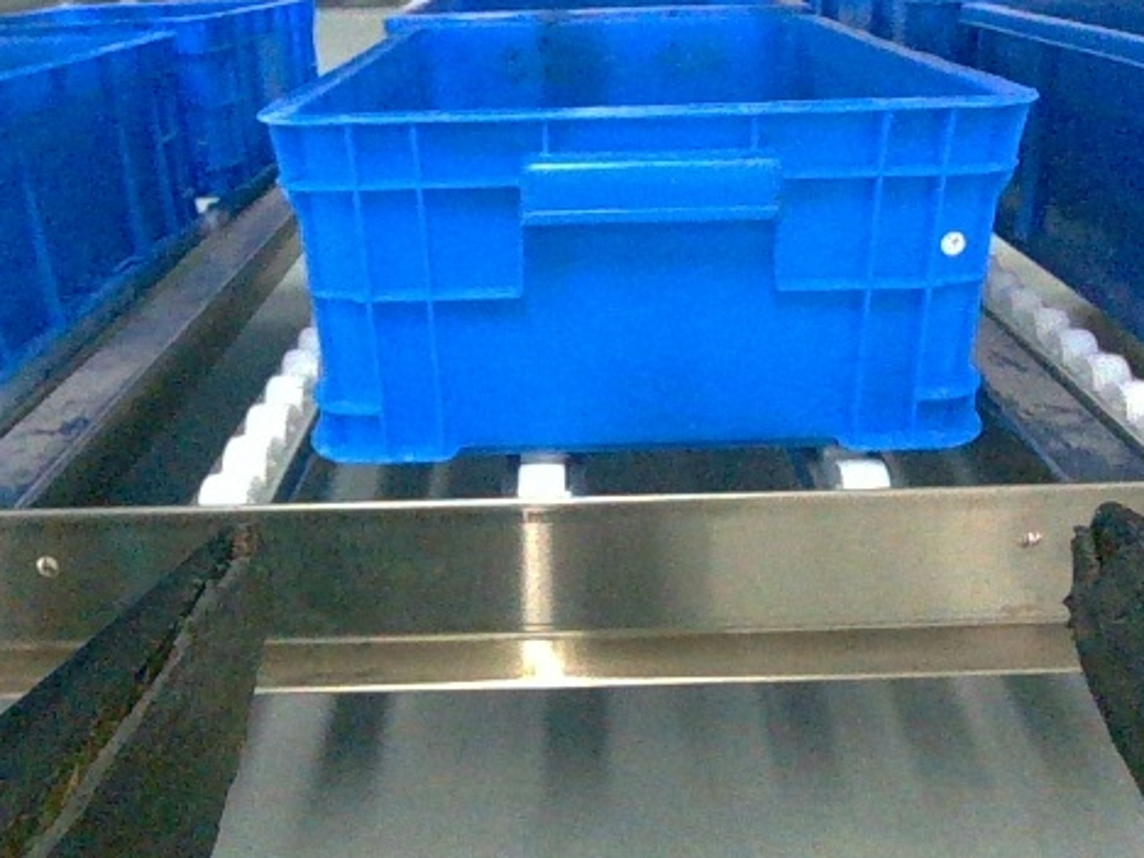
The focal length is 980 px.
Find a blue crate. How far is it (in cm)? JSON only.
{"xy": [612, 231], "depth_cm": 40.5}
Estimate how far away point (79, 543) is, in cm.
39.8
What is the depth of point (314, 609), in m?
0.41
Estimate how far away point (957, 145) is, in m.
0.40
